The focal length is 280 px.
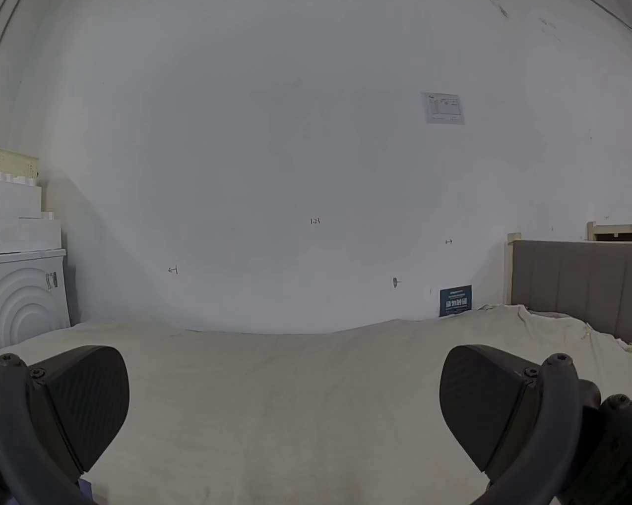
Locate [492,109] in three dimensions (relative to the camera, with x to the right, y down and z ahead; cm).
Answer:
(96.6, -70.4, 117.9)

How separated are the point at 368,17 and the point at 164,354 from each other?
179.0cm

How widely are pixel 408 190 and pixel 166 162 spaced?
1.111 m

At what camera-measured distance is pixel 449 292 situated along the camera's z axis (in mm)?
1234

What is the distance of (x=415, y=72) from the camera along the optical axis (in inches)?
45.02

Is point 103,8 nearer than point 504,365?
No

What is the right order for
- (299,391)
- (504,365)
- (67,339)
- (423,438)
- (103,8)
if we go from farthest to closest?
(103,8)
(67,339)
(299,391)
(423,438)
(504,365)

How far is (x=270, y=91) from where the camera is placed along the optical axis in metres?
1.117

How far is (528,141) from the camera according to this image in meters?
1.202

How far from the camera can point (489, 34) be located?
3.740ft

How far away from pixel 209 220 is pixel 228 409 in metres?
0.808

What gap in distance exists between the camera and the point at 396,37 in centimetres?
112.1

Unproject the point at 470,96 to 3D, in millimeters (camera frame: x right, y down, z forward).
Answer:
(825, -762, 1167)

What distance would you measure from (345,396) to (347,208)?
75.9cm

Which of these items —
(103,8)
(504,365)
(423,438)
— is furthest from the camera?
(103,8)

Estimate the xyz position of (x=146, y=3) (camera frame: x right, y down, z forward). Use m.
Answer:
(-1.007, -1.487, 1.010)

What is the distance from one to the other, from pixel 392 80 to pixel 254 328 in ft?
4.304

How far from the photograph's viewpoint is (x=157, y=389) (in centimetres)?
61.8

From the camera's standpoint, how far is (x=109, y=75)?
3.444ft

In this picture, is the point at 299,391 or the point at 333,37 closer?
the point at 299,391

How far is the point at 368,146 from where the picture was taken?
1163 mm

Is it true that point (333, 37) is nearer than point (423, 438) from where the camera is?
No

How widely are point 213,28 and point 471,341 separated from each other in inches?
71.47
